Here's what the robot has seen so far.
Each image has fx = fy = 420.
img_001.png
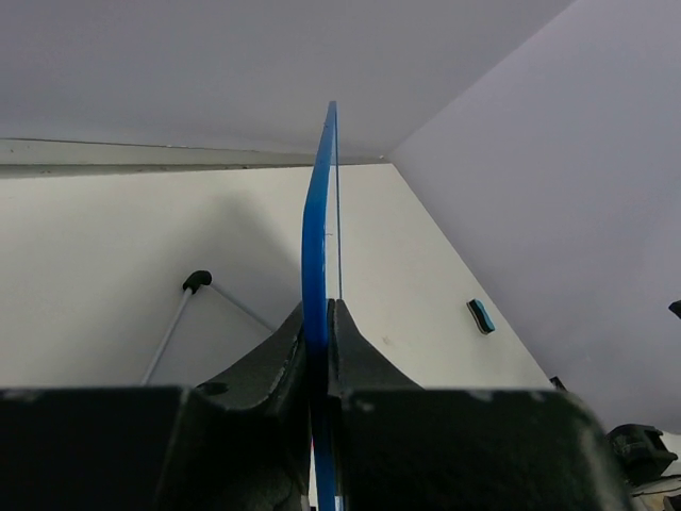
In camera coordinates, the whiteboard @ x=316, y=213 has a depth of 102mm.
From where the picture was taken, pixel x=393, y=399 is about 34mm away.
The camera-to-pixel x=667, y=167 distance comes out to 894mm.
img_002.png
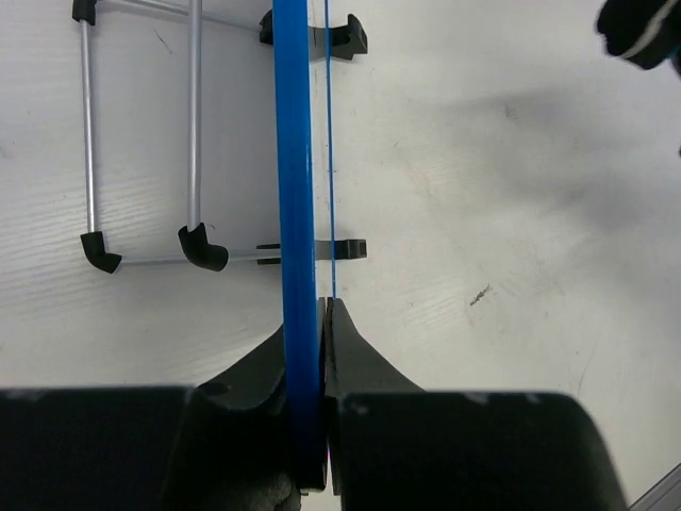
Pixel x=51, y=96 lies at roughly 227mm from the camera.
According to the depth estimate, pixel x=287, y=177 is 70mm from the camera.
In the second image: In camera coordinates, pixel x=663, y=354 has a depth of 487mm.
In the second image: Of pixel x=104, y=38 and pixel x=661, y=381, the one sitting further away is pixel x=661, y=381.
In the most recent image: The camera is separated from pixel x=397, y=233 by 324mm.
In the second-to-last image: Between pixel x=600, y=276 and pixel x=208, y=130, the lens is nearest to pixel x=208, y=130.
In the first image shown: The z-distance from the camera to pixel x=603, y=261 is 977mm.
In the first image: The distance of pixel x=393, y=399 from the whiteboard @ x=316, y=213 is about 72mm.
